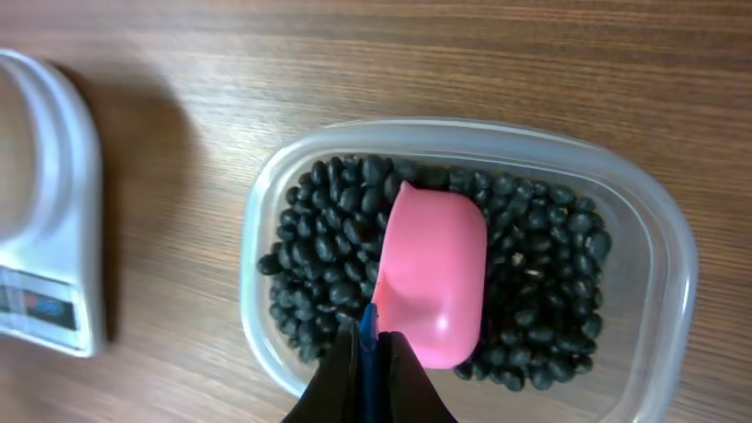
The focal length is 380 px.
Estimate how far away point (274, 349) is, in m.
0.165
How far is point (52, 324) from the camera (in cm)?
28.9
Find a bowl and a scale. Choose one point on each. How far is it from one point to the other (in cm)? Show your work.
Bowl: pixel (630, 192), depth ≈ 11.9 cm
Scale: pixel (51, 156), depth ≈ 24.6 cm
Difference in the image plane ≈ 29.2 cm
Depth difference = 24.6 - 11.9 = 12.7 cm
Straight-line distance = √(difference in the image plane² + depth difference²) = √(29.2² + 12.7²) = 31.8 cm
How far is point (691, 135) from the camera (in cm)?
17.0
